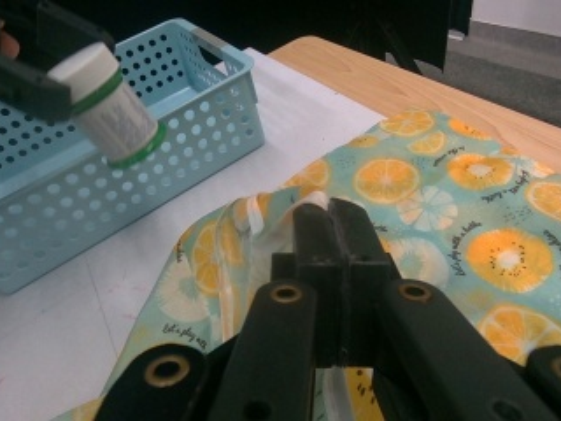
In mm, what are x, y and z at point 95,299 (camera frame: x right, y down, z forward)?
(-145, 70, 301)

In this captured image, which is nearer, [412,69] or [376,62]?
[376,62]

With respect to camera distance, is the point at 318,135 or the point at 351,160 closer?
the point at 351,160

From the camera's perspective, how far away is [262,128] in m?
0.367

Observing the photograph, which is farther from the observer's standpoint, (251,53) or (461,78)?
(461,78)

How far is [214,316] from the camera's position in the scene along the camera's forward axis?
0.789 ft

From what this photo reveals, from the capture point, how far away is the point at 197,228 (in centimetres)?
26.4

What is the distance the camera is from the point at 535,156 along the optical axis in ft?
1.020

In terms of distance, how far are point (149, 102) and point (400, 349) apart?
0.493 m

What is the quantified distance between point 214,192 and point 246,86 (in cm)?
9.8

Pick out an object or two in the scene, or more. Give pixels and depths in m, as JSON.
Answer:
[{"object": "basket", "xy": [35, 211], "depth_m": 0.293}, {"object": "bag", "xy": [481, 244], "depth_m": 0.244}, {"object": "jar", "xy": [107, 104], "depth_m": 0.196}]

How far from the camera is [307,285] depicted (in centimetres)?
7.5

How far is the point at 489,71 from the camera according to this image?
4.696ft

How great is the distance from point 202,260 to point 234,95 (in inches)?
5.93

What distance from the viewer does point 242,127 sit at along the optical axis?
35.1 centimetres

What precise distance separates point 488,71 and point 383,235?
58.25 inches

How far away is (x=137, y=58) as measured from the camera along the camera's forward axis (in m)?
0.459

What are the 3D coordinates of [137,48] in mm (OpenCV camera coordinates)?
(-169, -193, 455)
